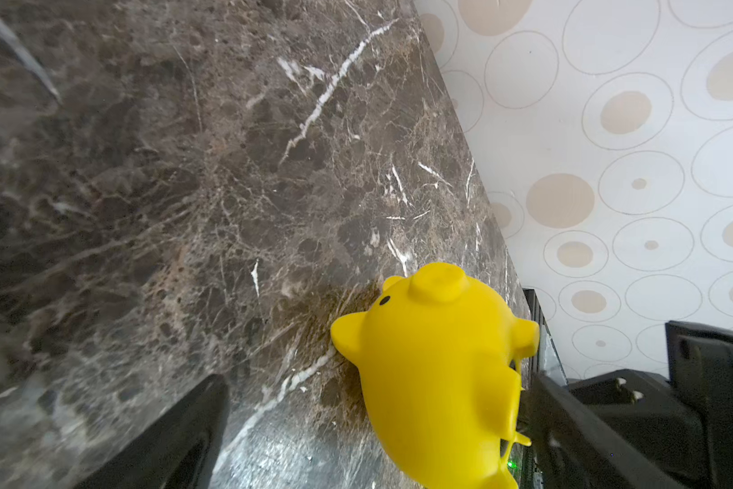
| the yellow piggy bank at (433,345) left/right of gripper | Right. |
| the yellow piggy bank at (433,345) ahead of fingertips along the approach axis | 2 in. |
